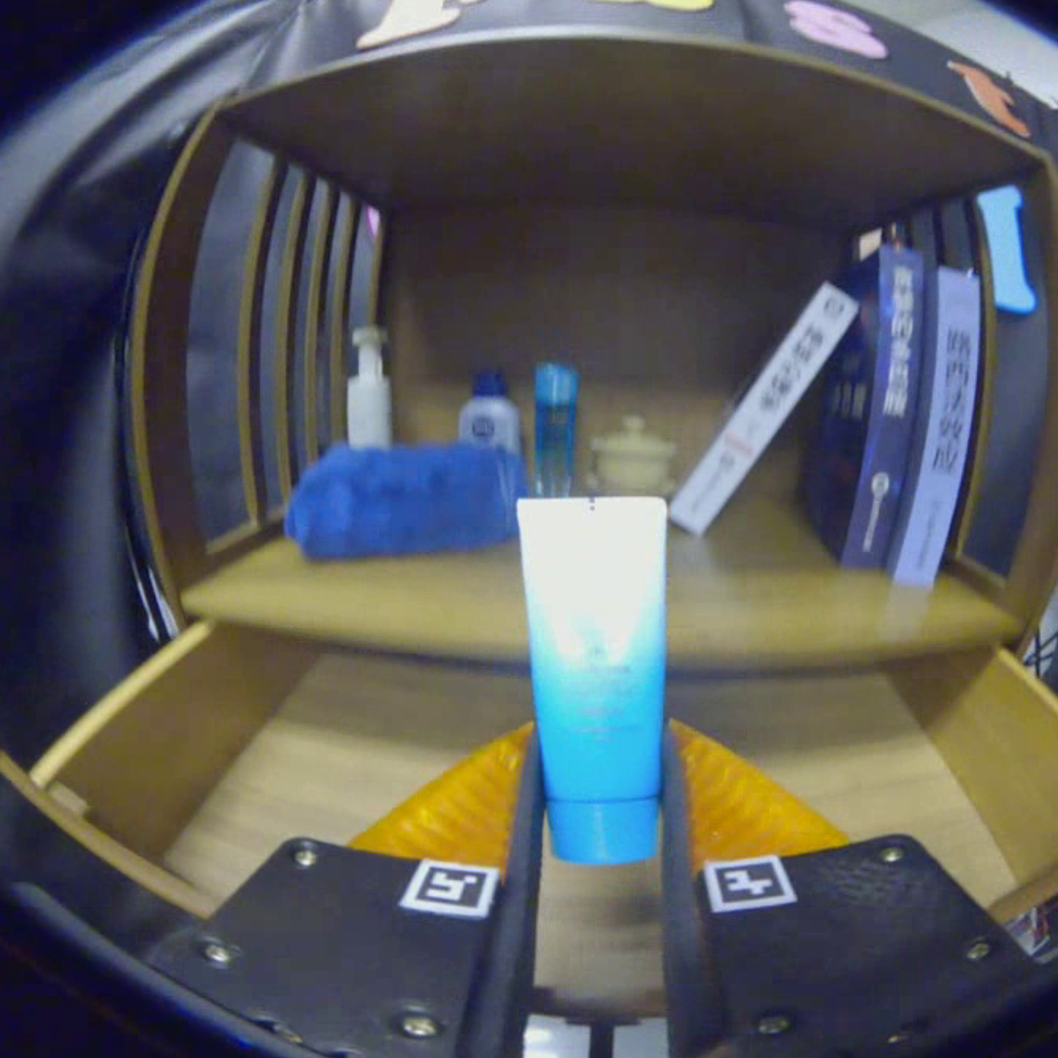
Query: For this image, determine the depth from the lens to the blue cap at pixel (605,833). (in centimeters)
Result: About 11.4 cm from the camera.
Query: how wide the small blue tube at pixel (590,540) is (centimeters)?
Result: Close to 3.3 cm.
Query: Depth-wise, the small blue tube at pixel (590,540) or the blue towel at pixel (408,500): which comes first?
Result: The small blue tube is in front.
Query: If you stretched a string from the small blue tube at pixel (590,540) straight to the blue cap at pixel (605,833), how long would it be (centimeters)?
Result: That's roughly 8.8 cm.
